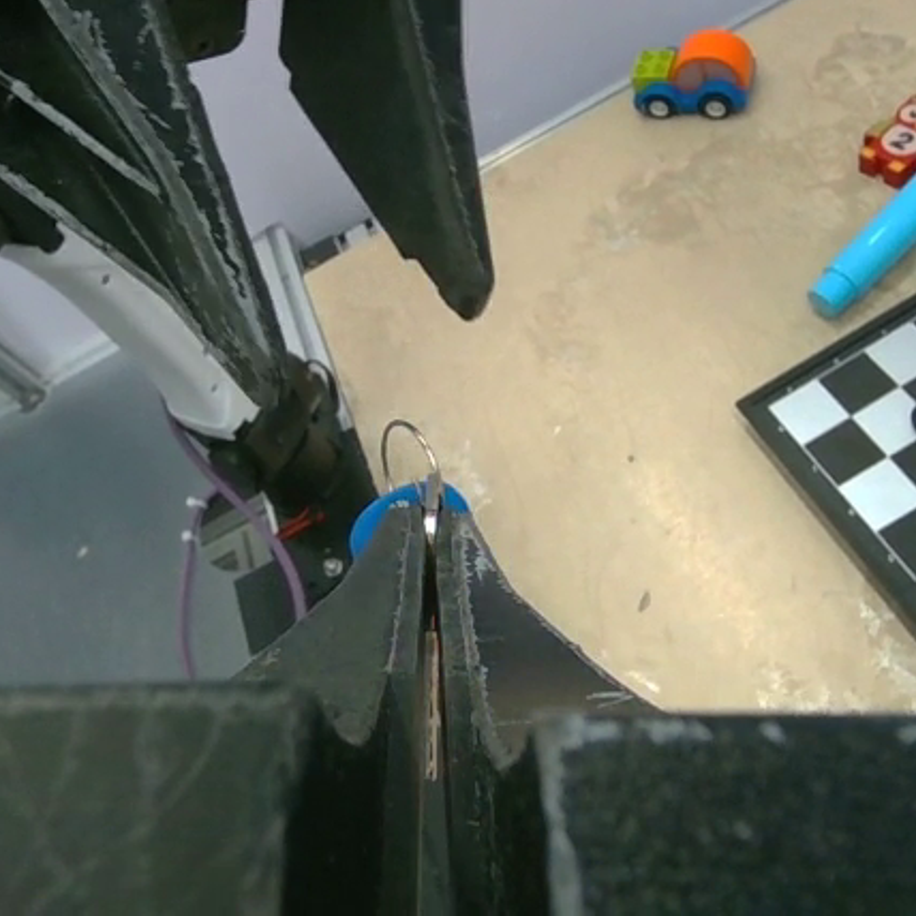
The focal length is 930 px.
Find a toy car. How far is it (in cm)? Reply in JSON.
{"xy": [692, 80], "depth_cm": 76.5}
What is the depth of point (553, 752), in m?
0.03
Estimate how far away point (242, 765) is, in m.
0.03
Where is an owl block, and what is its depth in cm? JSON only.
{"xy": [912, 133], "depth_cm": 67.5}
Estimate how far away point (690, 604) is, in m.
0.58
